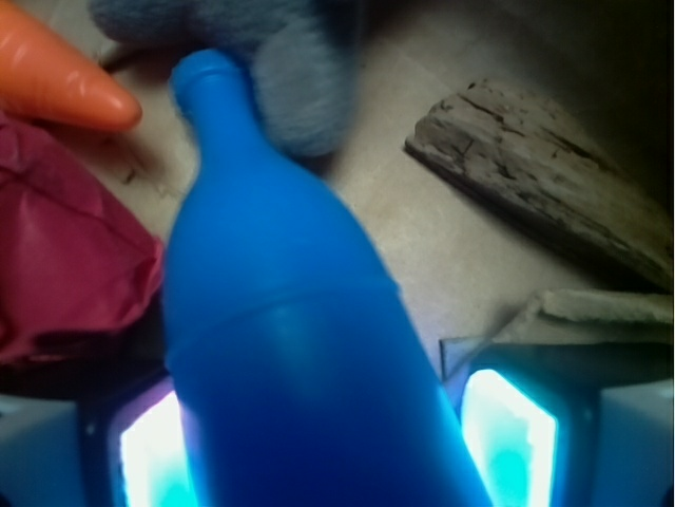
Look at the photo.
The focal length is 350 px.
Question: What is the true 3D distance from the spot at [633, 141] to the spot at [417, 299]?
Answer: 7.0 centimeters.

Question: Checking: how far is the spot at [388, 146] from my camera right now?
Answer: 8.5 centimeters.

Question: How far from the camera would you say the spot at [381, 88] is?
Answer: 8.6 centimeters.

